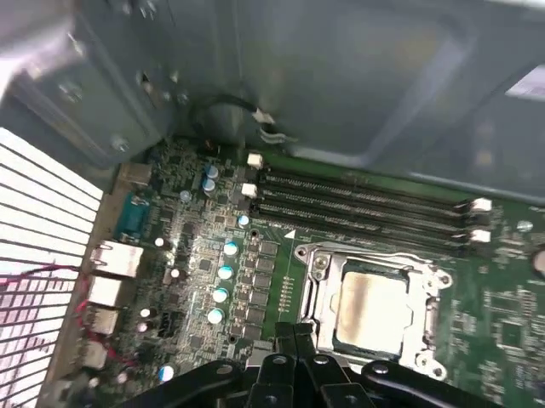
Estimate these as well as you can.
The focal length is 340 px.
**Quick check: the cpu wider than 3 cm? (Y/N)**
Y

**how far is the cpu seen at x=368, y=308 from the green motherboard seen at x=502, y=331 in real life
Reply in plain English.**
8.9 cm

